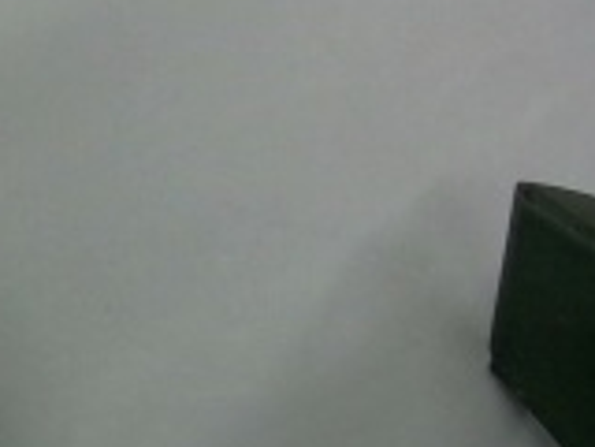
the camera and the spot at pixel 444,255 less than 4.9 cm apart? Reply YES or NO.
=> NO
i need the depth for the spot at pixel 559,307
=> 8.7 cm
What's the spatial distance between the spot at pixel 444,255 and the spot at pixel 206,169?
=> 3.4 cm
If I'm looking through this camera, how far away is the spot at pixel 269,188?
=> 11.6 cm
